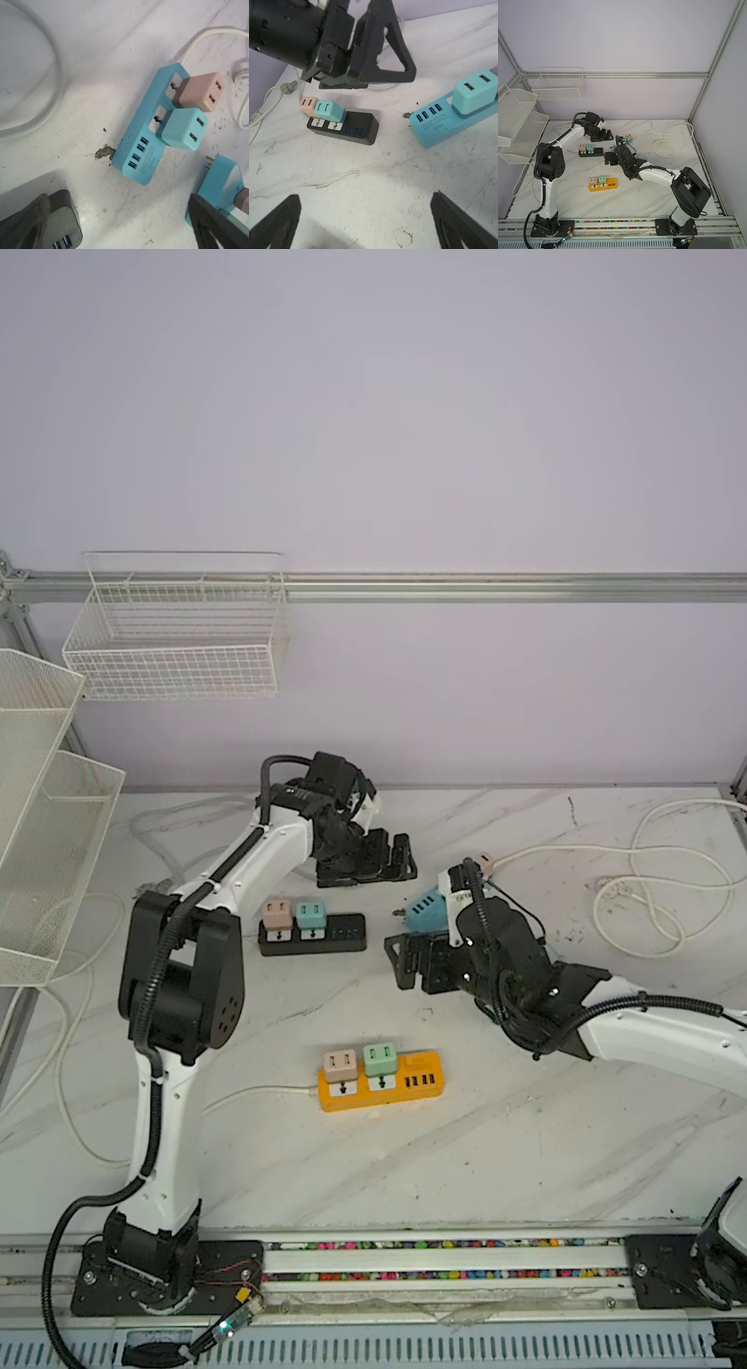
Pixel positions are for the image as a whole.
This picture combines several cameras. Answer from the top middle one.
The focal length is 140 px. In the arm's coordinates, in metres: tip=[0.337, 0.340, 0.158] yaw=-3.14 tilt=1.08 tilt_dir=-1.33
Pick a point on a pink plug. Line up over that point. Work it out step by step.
Pink plug: at (306, 103)
Where the gripper would land: (402, 207)
Offset right in the picture: about -0.145 m
Offset up in the picture: about 0.168 m
Picture right, in the arm's axes = (cos(yaw), sin(yaw)) = (cos(-3.14), sin(-3.14)) = (-1.000, -0.002)
Picture up, in the arm's axes = (-sin(yaw), cos(yaw)) = (0.002, -1.000)
Move = offset right * picture right + offset up * picture up = -0.145 * (-1.000, -0.002) + 0.168 * (0.002, -1.000) = (0.145, -0.168) m
Goal = tip + move = (0.337, 0.340) + (0.145, -0.168) = (0.482, 0.172) m
Distance to move = sqrt(0.145^2 + (-0.168)^2) = 0.222 m
Lined up before moving (within 0.02 m)? 0.222 >= 0.02, so no
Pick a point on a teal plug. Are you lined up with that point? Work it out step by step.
Teal plug: at (329, 111)
Where the gripper would land: (402, 207)
Offset right in the picture: about -0.088 m
Offset up in the picture: about 0.135 m
Picture right, in the arm's axes = (cos(yaw), sin(yaw)) = (cos(-3.14), sin(-3.14)) = (-1.000, -0.002)
Picture up, in the arm's axes = (-sin(yaw), cos(yaw)) = (0.002, -1.000)
Move = offset right * picture right + offset up * picture up = -0.088 * (-1.000, -0.002) + 0.135 * (0.002, -1.000) = (0.088, -0.135) m
Goal = tip + move = (0.337, 0.340) + (0.088, -0.135) = (0.425, 0.205) m
Distance to move = sqrt(0.088^2 + (-0.135)^2) = 0.161 m
Lined up (within 0.02 m)? 0.161 >= 0.02, so no
